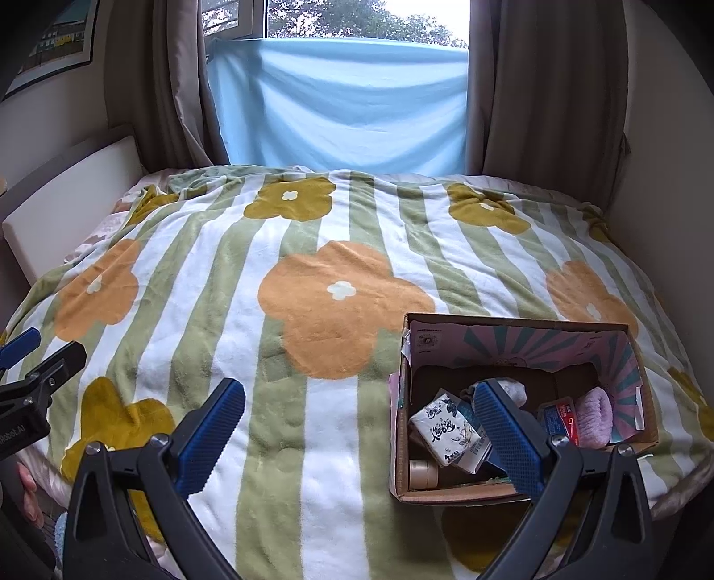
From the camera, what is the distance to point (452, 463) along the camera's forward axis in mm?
238

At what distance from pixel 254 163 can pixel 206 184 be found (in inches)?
17.21

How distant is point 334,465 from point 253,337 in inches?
8.44

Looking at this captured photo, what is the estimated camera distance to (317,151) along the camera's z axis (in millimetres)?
1039

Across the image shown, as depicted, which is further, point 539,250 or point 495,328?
point 539,250

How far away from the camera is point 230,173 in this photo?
78.9 centimetres

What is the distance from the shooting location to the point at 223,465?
260mm

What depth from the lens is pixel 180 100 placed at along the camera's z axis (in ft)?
2.060

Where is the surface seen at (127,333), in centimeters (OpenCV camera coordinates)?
(-41.0, 4.9, 36.3)

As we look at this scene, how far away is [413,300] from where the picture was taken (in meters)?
0.419

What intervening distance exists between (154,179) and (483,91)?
4.087 ft

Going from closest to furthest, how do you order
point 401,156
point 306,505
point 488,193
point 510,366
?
point 306,505 → point 510,366 → point 488,193 → point 401,156

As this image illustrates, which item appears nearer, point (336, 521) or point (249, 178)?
point (336, 521)

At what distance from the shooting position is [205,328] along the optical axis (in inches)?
15.19

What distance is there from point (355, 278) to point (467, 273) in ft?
0.679

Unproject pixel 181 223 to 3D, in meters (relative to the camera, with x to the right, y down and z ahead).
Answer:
(-0.425, -0.198, 0.546)

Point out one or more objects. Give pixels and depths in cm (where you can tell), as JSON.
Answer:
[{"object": "box", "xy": [517, 338], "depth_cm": 26.7}, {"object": "window", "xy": [357, 17]}]

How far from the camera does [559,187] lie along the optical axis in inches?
33.74
